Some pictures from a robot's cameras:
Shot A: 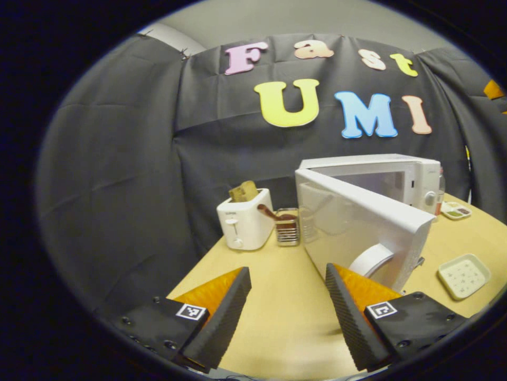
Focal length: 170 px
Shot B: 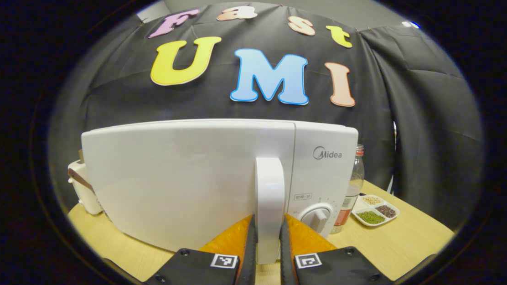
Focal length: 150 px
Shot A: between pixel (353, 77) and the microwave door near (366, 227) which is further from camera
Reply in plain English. Between pixel (353, 77) and the microwave door near (366, 227), the one lying at greater depth is pixel (353, 77).
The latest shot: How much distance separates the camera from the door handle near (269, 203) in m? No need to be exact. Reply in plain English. From where the picture was taken, the door handle near (269, 203) is about 0.10m away.
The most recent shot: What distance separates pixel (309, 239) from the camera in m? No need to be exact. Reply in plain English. The range from the camera to pixel (309, 239) is 0.08m.
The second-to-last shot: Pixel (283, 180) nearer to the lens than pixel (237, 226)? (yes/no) no
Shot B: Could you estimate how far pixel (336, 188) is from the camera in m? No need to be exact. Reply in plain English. Seen from the camera, pixel (336, 188) lies at a depth of 0.14m.
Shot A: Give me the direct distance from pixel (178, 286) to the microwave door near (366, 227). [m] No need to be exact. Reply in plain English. Measured point to point, pixel (178, 286) and the microwave door near (366, 227) are 0.47m apart.
